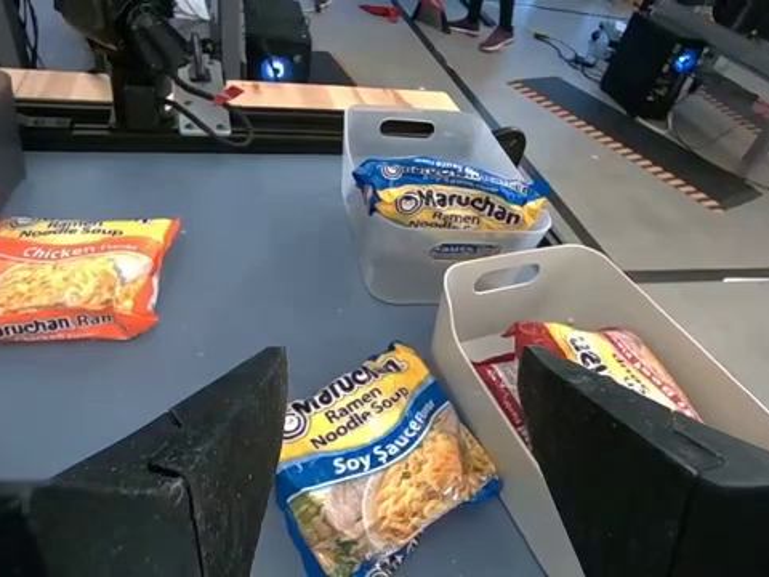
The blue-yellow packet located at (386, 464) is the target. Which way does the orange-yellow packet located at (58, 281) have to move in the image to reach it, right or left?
Right
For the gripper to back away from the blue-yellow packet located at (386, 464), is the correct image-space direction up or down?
Up
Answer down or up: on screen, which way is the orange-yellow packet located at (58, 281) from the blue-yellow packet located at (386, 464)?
Up
